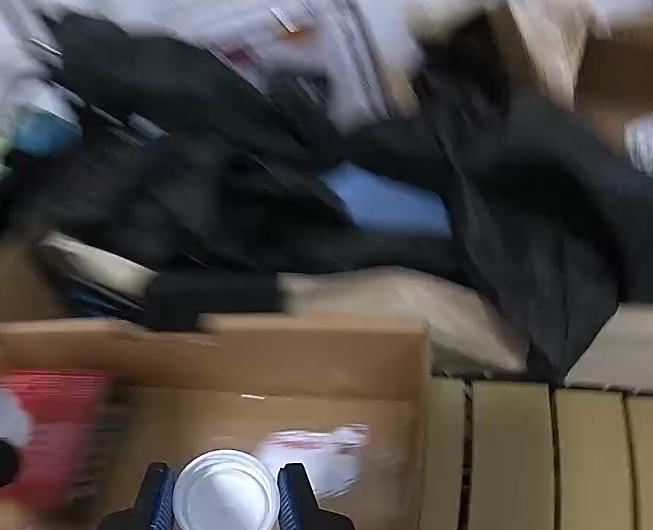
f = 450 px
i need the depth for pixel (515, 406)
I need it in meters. 0.25m
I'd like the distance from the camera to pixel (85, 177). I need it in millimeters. 424mm
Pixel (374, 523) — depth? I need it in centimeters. 21cm
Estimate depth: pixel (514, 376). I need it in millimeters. 270mm
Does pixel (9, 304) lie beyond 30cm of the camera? yes
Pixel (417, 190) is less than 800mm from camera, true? yes
